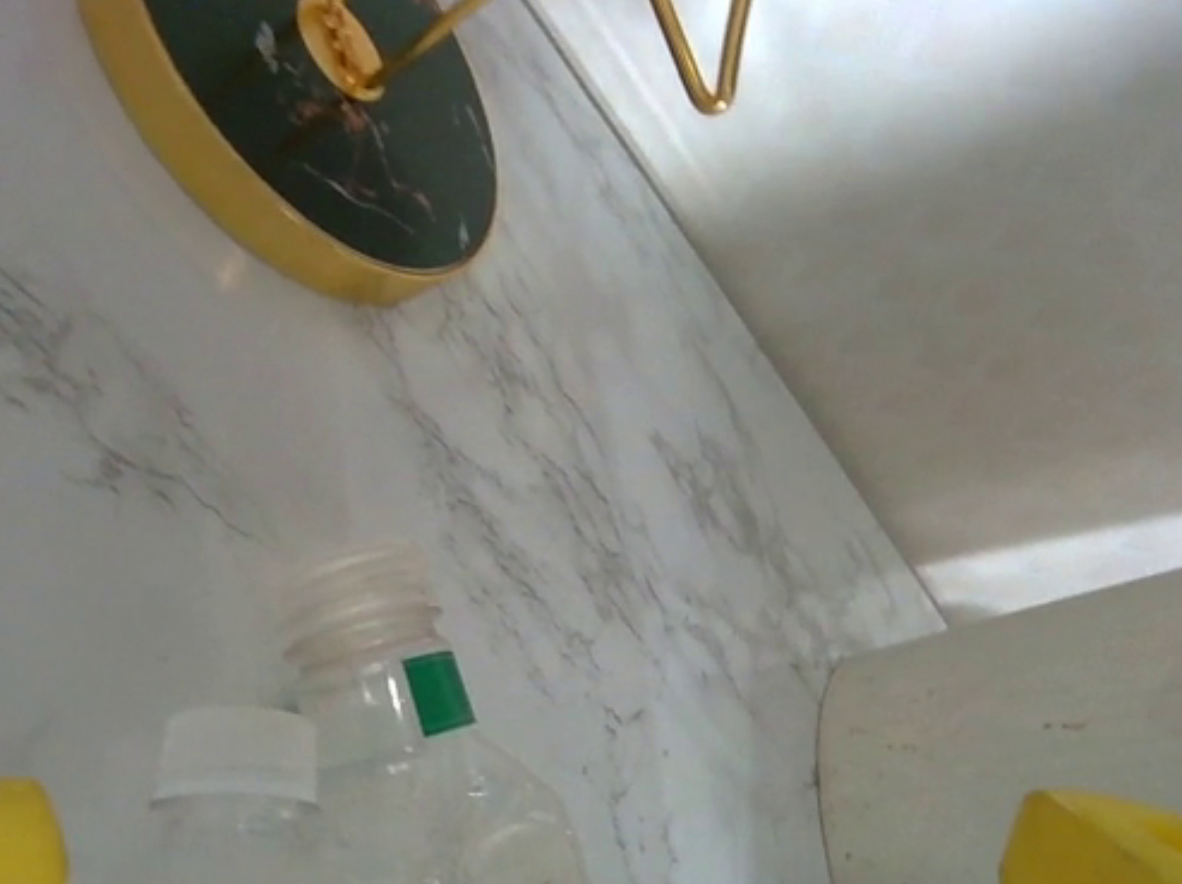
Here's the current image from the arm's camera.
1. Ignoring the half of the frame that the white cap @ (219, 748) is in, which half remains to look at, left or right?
right
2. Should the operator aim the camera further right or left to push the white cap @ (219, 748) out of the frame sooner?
right
